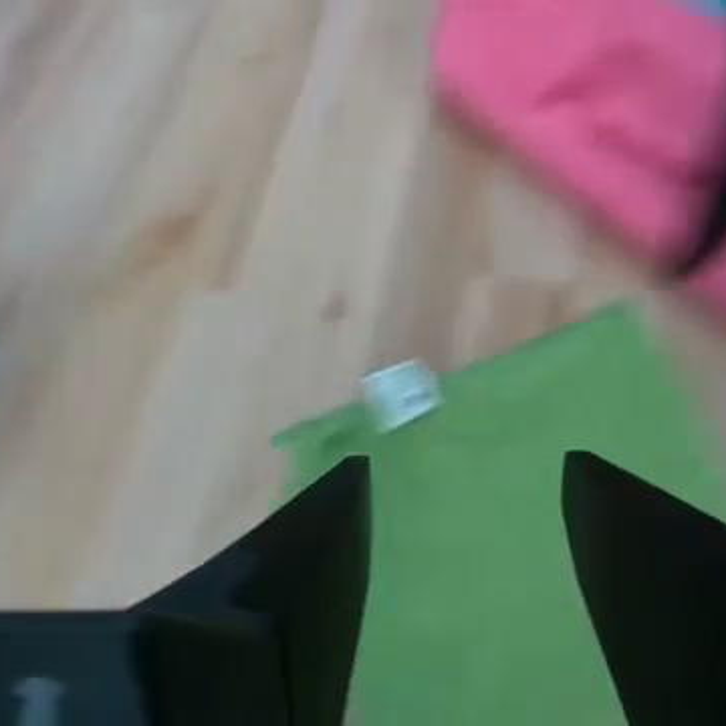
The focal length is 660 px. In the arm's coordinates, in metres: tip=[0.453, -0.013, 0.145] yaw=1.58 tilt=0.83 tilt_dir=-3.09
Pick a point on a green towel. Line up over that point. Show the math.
Green towel: at (480, 646)
Spot straight below the gripper: (450, 604)
Error right in the picture ≈ 0.010 m
Error up in the picture ≈ -0.014 m
Picture right, in the arm's axes = (cos(yaw), sin(yaw)) = (cos(1.58), sin(1.58)) = (-0.009, 1.000)
Picture up, in the arm's axes = (-sin(yaw), cos(yaw)) = (-1.000, -0.009)
Move = error right · picture right + error up · picture up = 0.010 · (-0.009, 1.000) + (-0.014) · (-1.000, -0.009) = (0.014, 0.010) m
New position = tip + move = (0.453, -0.013) + (0.014, 0.010) = (0.467, -0.003) m
Distance to move = √(0.014² + 0.010²) = 0.017 m
Lined up already (within 0.02 m)? 0.017 < 0.02, so yes
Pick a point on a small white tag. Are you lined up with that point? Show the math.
Small white tag: at (404, 394)
Spot straight below the gripper: (450, 604)
Error right in the picture ≈ -0.016 m
Error up in the picture ≈ 0.080 m
Picture right, in the arm's axes = (cos(yaw), sin(yaw)) = (cos(1.58), sin(1.58)) = (-0.009, 1.000)
Picture up, in the arm's axes = (-sin(yaw), cos(yaw)) = (-1.000, -0.009)
Move = error right · picture right + error up · picture up = -0.016 · (-0.009, 1.000) + 0.080 · (-1.000, -0.009) = (-0.080, -0.017) m
New position = tip + move = (0.453, -0.013) + (-0.080, -0.017) = (0.373, -0.030) m
Distance to move = √((-0.080)² + (-0.017)²) = 0.082 m
Lined up (within 0.02 m)? 0.082 ≥ 0.02, so no
